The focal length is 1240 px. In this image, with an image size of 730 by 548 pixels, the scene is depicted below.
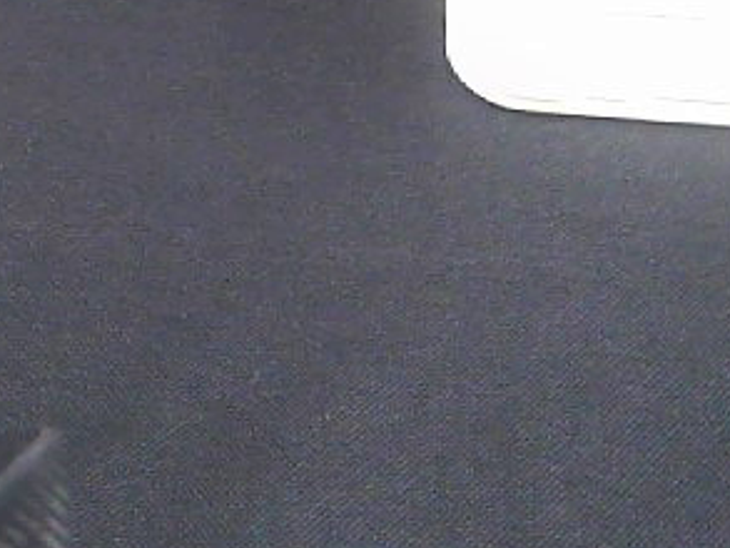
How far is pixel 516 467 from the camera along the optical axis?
37.4 cm

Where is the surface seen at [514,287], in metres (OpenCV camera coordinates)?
(0.050, 0.005, 0.414)

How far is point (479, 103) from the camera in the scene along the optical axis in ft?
1.53

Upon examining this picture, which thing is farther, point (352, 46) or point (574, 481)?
point (352, 46)

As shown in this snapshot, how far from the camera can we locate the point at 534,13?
412 millimetres

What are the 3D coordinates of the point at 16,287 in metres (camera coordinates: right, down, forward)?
(-0.113, 0.004, 0.411)

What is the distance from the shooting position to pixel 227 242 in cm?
42.4

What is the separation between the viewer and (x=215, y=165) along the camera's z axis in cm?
44.4

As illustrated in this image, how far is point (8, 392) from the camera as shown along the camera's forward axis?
1.270 ft

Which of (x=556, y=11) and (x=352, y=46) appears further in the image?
(x=352, y=46)

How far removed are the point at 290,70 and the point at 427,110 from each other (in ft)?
0.18

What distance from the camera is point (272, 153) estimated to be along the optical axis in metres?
0.45

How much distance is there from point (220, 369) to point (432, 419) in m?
0.07

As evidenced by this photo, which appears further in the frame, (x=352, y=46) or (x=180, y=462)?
(x=352, y=46)

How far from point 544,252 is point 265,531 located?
13.5 centimetres

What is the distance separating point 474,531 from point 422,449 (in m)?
0.03

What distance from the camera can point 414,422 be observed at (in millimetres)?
382

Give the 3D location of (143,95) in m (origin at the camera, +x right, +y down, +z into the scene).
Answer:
(-0.083, -0.067, 0.465)

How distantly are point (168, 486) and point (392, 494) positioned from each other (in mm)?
65

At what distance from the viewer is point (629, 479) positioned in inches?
14.64

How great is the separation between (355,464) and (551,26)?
16.1cm
